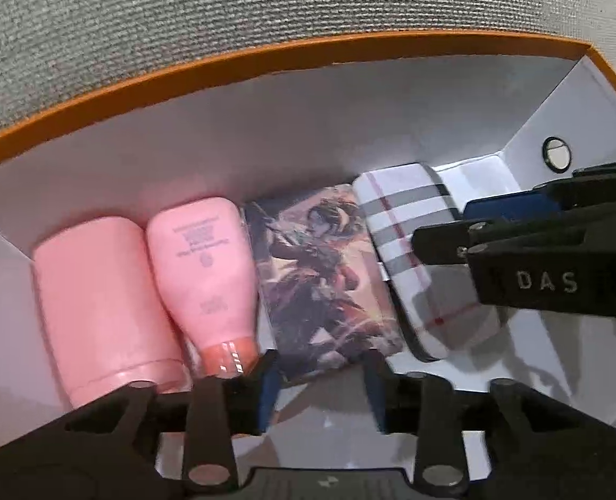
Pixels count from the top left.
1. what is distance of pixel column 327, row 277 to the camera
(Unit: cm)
16.7
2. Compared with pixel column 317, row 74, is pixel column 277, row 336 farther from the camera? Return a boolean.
true
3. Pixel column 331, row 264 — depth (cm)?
17.0
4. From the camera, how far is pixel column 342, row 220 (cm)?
17.9
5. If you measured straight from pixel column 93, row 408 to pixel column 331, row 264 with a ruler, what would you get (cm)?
11.4
